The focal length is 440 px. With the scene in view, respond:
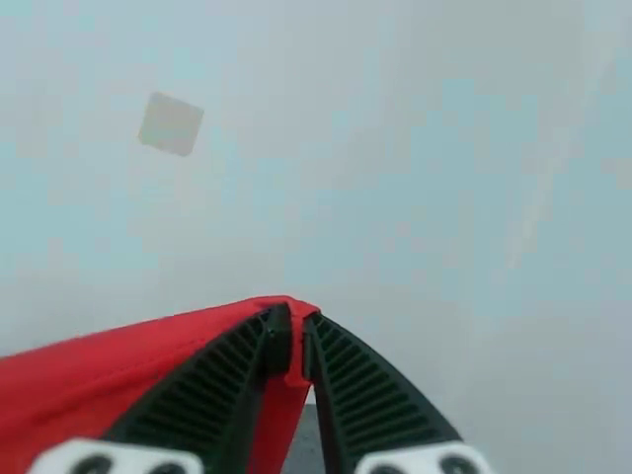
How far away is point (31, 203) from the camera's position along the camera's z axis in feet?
1.541

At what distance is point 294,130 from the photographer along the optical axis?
0.496m

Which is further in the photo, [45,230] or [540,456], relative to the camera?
[540,456]

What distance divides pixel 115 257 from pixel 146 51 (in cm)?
22.5

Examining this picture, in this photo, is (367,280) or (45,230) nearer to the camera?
(45,230)

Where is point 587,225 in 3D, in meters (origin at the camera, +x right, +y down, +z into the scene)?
(0.320, -0.015, 0.545)

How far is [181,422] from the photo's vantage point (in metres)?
0.084

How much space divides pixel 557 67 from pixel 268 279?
43.4cm

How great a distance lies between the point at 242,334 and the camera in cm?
11.6

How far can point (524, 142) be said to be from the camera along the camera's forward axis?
55.8 cm

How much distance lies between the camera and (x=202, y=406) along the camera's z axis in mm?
88

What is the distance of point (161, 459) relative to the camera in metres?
0.071

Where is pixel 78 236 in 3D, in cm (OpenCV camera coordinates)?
(-27.1, -0.1, 49.2)

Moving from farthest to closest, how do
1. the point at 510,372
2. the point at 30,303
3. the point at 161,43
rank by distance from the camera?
1. the point at 510,372
2. the point at 30,303
3. the point at 161,43

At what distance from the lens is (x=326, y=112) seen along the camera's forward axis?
49.7 cm

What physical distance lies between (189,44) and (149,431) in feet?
1.464

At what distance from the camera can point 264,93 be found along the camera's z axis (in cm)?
47.7

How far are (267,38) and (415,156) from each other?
0.704 feet

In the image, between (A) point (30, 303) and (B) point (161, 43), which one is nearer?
(B) point (161, 43)

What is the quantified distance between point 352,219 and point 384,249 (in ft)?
0.206

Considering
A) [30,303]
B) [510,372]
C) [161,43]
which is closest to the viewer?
[161,43]

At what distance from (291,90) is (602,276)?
1.382 ft

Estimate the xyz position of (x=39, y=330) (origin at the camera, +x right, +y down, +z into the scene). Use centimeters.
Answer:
(-33.5, 10.9, 52.4)
